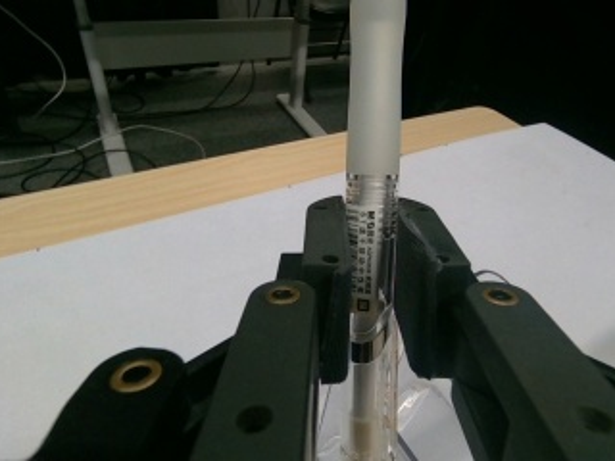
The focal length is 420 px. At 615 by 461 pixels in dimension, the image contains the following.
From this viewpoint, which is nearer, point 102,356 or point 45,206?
point 102,356

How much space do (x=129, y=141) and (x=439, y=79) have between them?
1.087 m

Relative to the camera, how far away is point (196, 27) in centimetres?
141.9

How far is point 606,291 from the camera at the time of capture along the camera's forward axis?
0.324 metres

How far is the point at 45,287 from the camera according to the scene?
0.284m

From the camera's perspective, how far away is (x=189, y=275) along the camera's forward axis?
0.300m

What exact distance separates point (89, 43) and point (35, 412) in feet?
4.341

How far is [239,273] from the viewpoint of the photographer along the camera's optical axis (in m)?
0.305

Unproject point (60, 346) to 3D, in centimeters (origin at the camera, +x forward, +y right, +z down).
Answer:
(25.4, -14.4, 6.8)

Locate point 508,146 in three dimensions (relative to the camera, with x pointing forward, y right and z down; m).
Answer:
(0.483, 0.241, -0.100)

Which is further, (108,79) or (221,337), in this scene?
(108,79)

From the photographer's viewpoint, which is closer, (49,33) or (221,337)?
(221,337)

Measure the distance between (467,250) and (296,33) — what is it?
152.1 cm

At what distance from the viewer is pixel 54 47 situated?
5.370ft

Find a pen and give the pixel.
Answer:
(373, 193)

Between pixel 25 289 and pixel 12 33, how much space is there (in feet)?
5.642

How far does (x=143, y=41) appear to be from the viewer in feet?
4.409

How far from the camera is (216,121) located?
169.8 centimetres
